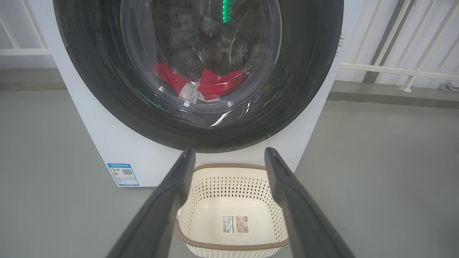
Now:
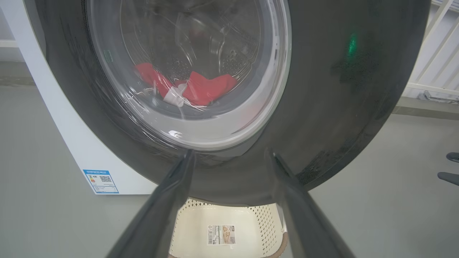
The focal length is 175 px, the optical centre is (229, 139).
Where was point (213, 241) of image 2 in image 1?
[227, 230]
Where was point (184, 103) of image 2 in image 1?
[197, 99]
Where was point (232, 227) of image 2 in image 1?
[245, 217]
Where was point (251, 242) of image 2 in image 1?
[264, 231]
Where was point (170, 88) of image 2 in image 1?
[185, 85]
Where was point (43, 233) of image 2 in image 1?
[72, 222]
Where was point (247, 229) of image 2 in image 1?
[260, 220]
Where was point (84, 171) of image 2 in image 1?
[108, 165]
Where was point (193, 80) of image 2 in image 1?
[205, 77]
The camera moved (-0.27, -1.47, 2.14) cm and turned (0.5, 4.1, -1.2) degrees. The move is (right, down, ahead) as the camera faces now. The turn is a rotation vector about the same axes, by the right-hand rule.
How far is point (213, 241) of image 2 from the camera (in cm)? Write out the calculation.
Same point in image 1: (227, 230)
Lens distortion: small
Without the rotation = (227, 230) rotated by (-0.5, -4.1, 1.2) degrees = (212, 232)
Disparity in y = 232 − 241 = -9 px, too small to triangulate
Estimated depth ≈ 49.4 cm
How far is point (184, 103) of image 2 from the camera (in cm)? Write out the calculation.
Same point in image 1: (197, 99)
Lens distortion: small
Without the rotation = (197, 99) rotated by (-0.5, -4.1, 1.2) degrees = (185, 99)
Disparity in y = 99 − 103 = -4 px, too small to triangulate
Estimated depth ≈ 43.0 cm
